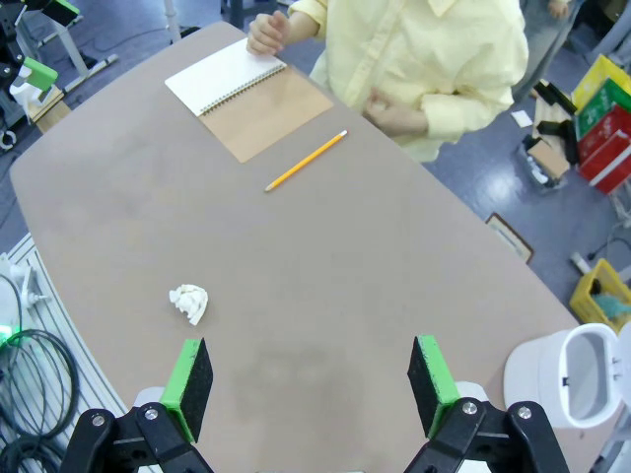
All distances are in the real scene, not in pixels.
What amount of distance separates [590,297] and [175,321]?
65.95 inches

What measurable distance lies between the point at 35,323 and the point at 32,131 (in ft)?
5.940

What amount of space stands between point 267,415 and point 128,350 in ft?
0.708

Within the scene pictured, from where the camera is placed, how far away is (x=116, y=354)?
1.447 feet

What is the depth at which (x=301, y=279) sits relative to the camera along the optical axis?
0.500 metres

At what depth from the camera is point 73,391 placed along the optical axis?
52.6cm

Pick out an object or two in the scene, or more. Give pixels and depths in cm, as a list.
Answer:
- white bin (577, 371): 41.6 cm

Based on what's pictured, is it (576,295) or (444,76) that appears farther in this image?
(576,295)

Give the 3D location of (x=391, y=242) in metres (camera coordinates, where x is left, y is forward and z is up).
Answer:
(-0.114, 0.528, 0.005)

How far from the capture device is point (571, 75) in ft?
7.135

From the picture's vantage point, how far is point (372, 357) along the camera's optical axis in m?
0.464

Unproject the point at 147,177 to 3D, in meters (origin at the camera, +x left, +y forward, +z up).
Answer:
(0.282, 0.547, 0.114)

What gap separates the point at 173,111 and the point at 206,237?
0.276 meters

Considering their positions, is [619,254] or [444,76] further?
[619,254]

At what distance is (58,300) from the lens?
59.5 centimetres

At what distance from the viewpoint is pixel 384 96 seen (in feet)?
2.288

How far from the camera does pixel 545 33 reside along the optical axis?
1.288 meters

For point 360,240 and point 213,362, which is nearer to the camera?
point 213,362
